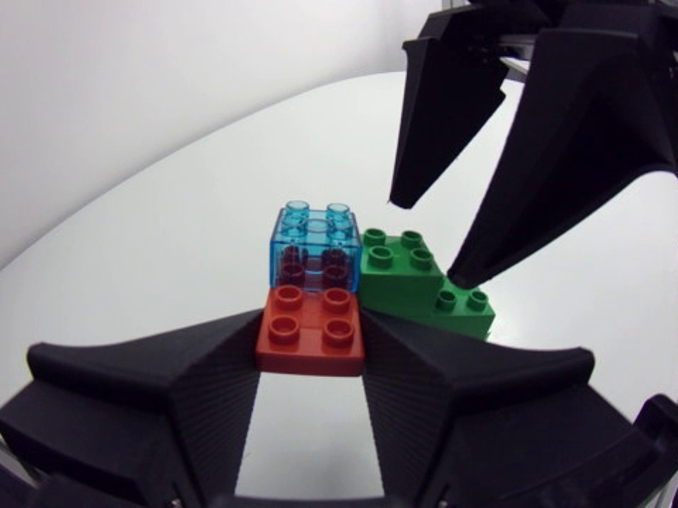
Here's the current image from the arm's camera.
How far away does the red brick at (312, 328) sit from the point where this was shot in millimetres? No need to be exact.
97

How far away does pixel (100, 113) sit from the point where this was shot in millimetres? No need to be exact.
421

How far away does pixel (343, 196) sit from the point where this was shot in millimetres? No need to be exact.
402

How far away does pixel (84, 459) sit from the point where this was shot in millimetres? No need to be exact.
24

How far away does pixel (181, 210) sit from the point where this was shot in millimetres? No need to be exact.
415

